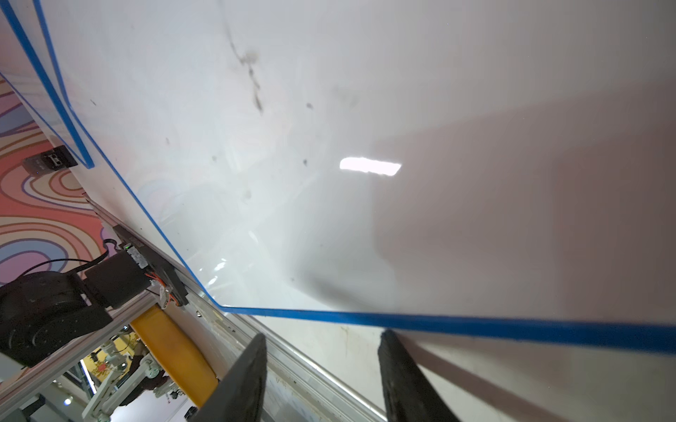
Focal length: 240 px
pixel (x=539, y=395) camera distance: 69 millimeters
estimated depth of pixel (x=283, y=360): 202 millimeters
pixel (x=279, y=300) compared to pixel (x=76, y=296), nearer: pixel (x=279, y=300)
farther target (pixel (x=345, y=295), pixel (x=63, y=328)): pixel (x=63, y=328)
